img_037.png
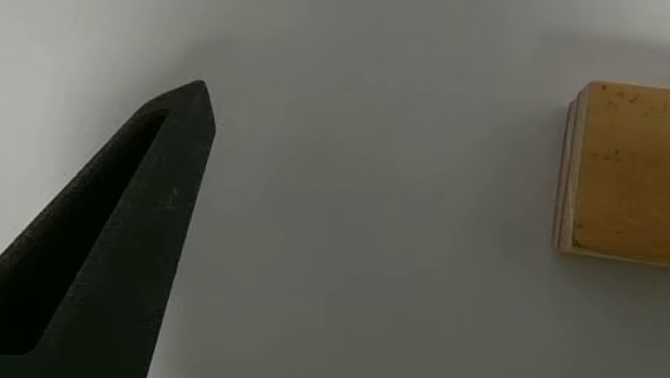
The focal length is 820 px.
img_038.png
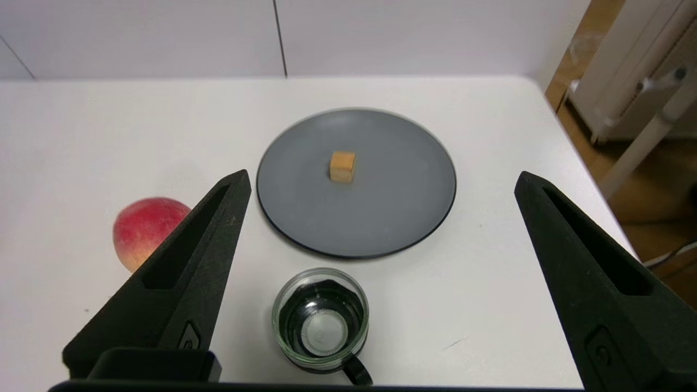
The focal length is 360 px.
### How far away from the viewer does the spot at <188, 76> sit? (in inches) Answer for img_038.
23.1 inches.

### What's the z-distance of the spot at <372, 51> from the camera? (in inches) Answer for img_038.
22.0 inches.

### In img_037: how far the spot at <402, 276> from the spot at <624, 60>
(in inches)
2.3 inches.

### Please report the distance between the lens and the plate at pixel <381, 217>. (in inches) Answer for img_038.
15.4 inches.

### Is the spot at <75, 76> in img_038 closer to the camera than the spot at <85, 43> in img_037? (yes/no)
No.

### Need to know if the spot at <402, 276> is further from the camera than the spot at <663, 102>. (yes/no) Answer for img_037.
Yes.

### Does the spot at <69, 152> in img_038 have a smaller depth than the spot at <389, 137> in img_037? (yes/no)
No.

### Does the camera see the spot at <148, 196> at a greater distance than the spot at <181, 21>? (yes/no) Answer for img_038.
No.

